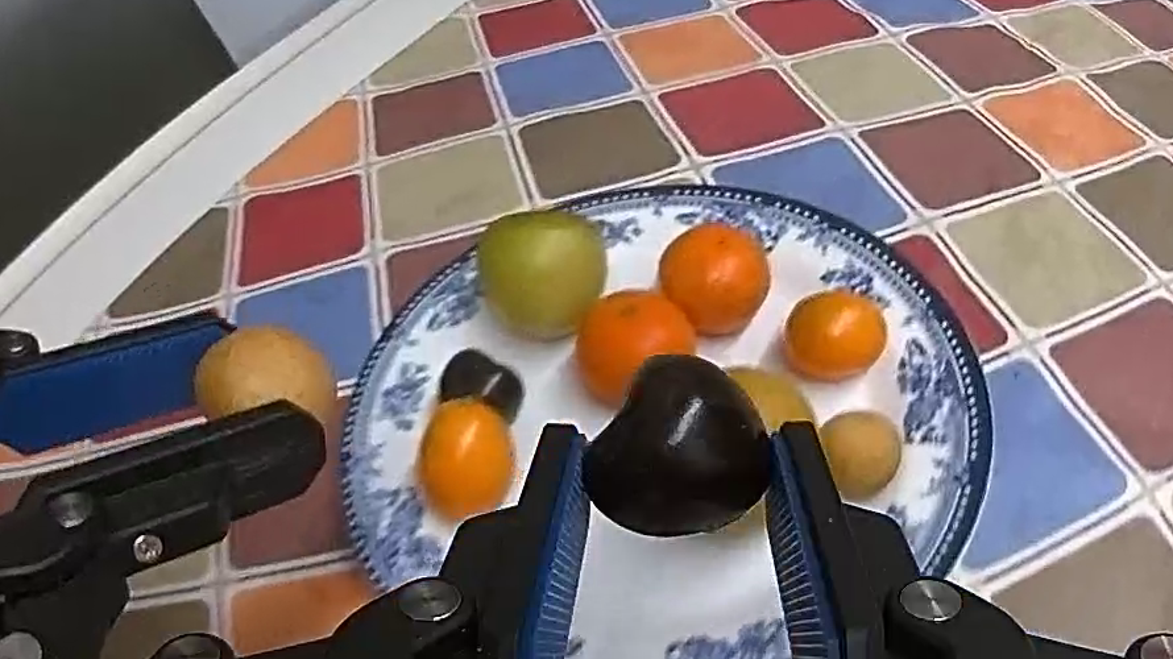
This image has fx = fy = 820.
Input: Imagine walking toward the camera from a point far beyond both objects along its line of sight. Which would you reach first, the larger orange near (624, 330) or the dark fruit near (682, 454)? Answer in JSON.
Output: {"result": "the larger orange"}
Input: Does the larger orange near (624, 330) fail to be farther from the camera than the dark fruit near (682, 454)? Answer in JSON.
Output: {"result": "no"}
